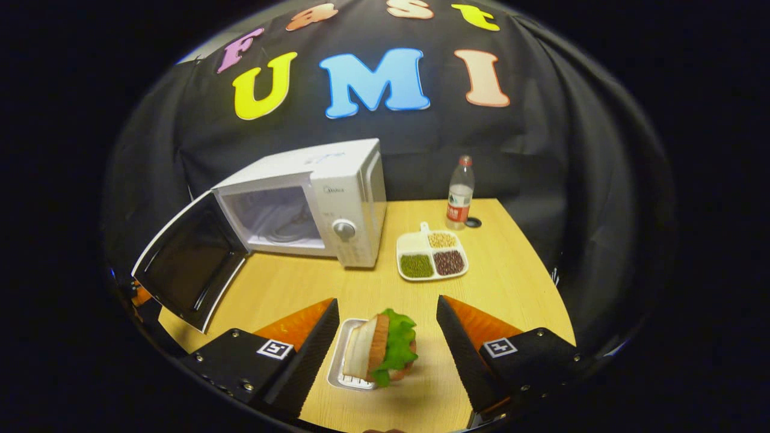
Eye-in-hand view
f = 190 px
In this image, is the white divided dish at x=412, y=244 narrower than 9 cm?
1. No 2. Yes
1. No
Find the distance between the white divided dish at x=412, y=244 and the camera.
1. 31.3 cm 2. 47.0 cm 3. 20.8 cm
2. 47.0 cm
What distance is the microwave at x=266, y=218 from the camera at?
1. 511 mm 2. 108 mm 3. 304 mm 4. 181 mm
1. 511 mm
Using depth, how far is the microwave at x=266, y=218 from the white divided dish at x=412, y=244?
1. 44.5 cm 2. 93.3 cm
1. 44.5 cm
